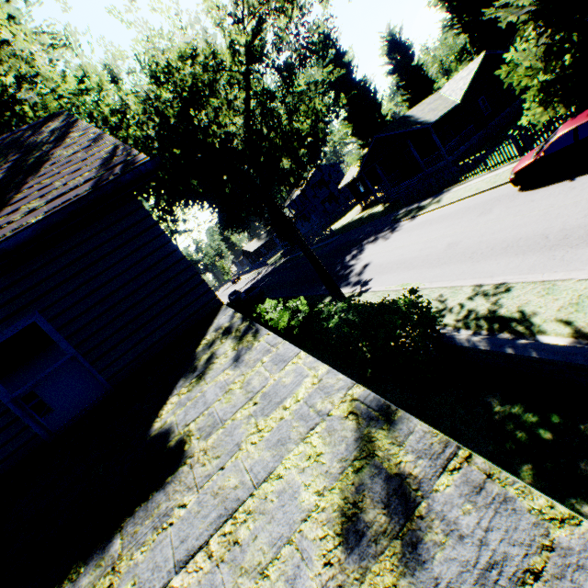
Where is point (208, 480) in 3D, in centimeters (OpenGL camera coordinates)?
(-60, -129, -204)

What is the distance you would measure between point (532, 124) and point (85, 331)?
24046 mm

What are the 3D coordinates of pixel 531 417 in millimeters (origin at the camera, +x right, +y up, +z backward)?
(3995, -2079, -4945)

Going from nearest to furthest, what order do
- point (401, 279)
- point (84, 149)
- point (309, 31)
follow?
point (84, 149) → point (309, 31) → point (401, 279)

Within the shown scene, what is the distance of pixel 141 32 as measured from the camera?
12.1 m

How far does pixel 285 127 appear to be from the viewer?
569 inches

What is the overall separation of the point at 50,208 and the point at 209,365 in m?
3.24

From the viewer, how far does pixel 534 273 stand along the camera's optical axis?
797 cm

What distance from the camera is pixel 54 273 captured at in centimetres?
424

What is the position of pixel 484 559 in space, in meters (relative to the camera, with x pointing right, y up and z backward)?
(0.68, -0.95, -1.05)

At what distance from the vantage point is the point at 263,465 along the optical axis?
6.22ft

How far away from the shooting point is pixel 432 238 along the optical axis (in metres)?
15.1

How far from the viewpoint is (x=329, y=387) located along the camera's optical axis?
215 cm

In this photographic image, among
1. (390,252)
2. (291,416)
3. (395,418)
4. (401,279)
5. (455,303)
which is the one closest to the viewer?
(395,418)

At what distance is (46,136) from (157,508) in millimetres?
8790

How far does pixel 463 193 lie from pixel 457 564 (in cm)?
2070

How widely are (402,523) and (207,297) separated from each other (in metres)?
4.31

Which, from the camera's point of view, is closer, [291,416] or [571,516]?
[571,516]

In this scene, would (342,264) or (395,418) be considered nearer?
(395,418)

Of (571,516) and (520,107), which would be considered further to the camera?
(520,107)

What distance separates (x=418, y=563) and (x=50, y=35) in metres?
13.0

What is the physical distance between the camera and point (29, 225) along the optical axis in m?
3.95

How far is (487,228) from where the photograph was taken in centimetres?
1204
